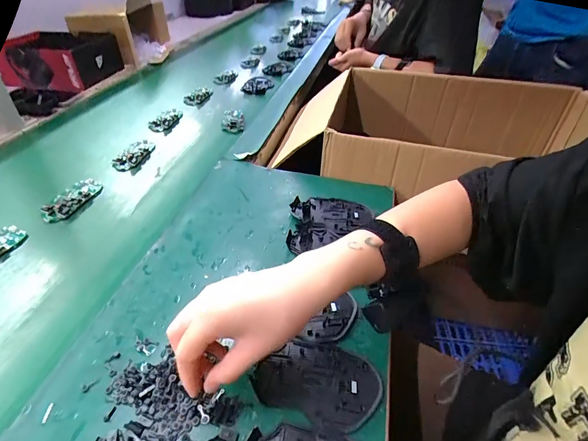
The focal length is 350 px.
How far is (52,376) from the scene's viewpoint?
12.40 inches

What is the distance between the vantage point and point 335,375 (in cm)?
32.6

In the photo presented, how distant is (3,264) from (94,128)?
1.270ft

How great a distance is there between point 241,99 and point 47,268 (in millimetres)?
599

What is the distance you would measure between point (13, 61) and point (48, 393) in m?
0.880

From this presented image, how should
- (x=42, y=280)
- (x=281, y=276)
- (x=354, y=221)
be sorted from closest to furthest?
(x=281, y=276)
(x=42, y=280)
(x=354, y=221)

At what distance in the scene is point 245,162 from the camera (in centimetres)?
60.7

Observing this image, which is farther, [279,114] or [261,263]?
[279,114]

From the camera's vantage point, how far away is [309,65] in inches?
38.52

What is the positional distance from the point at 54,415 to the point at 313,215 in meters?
0.350

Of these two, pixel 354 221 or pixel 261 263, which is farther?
pixel 354 221

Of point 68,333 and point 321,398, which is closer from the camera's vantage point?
point 321,398

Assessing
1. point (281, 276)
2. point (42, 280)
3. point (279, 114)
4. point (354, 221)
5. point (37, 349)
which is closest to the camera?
point (281, 276)

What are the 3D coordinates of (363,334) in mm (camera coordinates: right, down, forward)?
(72, 118, 362)

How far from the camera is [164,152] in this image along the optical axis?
0.644 metres

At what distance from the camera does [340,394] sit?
0.313 m

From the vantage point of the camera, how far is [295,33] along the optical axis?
132.6 cm

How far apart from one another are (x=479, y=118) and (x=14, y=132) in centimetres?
100.0

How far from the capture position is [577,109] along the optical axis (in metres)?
0.785

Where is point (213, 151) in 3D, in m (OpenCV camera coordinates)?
(-0.148, -0.128, 0.646)

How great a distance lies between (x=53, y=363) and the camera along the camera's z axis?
326 mm

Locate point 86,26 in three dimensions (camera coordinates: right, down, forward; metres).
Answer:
(-0.546, -0.512, 0.921)

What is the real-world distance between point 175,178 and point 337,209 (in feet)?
0.900
